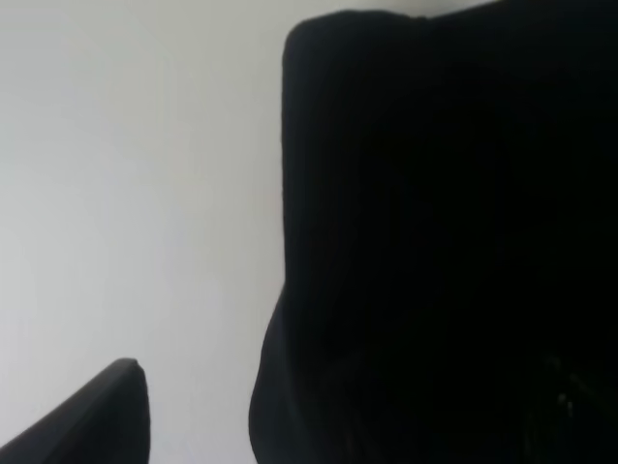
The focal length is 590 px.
Where along the depth axis is the point at (x=237, y=25), counting from the camera? Answer: Roughly 19.9cm
Compute the depth of the point at (x=231, y=315) in camera coordinates. Answer: Roughly 21.1cm
Check: the point at (x=245, y=105) nearer than 30cm to camera? Answer: Yes
how far apart the point at (x=245, y=105) and the point at (x=239, y=403) Answer: Roughly 10.6cm
Could you check if the point at (x=226, y=127) is closer to the camera than 50cm? Answer: Yes
Compute the depth of the point at (x=239, y=403) in camera coordinates. Answer: Roughly 21.4cm
What distance separates the point at (x=86, y=213) from the camera? Answer: Roughly 20.9cm
